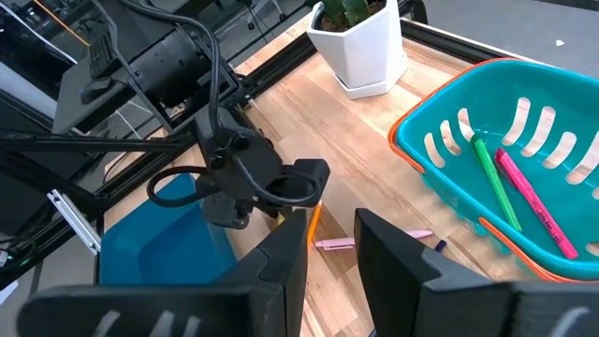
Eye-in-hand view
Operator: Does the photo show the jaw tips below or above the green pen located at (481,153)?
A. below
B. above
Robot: A.
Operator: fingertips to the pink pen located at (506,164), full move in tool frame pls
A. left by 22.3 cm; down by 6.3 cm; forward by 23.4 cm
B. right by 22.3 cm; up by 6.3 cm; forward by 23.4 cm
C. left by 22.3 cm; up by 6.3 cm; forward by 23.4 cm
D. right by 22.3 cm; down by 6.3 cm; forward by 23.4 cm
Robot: D.
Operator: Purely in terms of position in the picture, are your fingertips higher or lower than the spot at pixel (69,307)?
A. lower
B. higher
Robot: B.
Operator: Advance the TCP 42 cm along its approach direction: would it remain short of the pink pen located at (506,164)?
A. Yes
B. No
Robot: B.
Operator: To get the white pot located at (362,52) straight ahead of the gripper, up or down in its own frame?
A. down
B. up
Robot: B.
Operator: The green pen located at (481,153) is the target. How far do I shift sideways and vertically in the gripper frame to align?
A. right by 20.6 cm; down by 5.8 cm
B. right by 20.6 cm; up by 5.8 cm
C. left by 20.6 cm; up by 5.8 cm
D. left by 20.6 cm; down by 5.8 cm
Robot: A.
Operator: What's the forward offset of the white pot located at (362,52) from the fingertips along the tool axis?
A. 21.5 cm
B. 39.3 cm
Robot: B.
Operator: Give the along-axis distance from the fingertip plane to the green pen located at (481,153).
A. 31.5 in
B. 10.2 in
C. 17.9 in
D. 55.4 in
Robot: B.
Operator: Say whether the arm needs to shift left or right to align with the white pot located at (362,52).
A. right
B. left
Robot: A.
